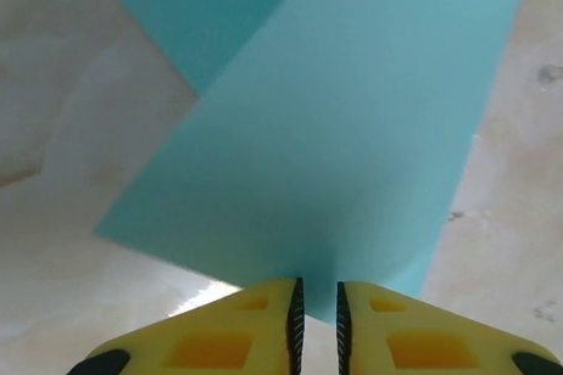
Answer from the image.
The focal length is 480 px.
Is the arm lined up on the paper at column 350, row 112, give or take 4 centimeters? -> yes
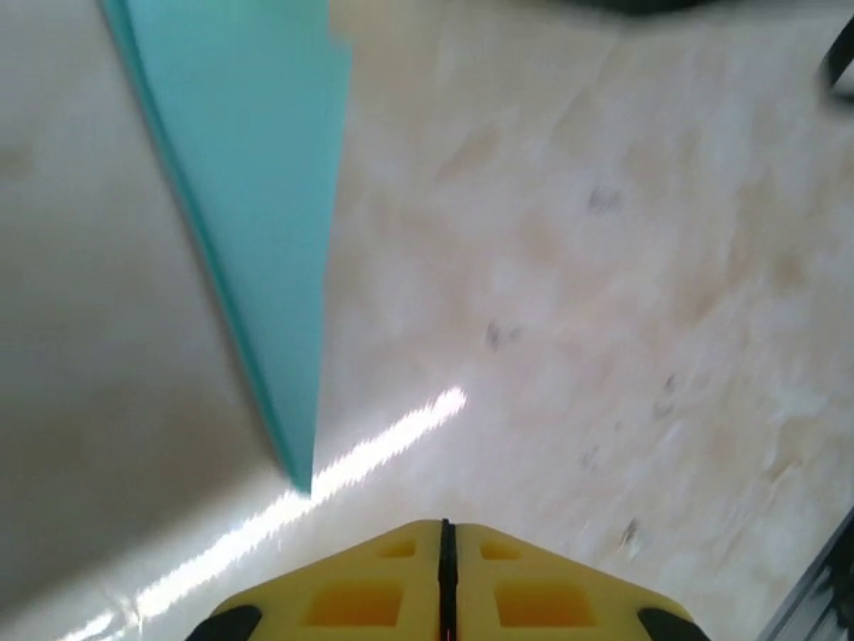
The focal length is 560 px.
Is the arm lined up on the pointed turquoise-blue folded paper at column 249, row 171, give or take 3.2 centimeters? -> no
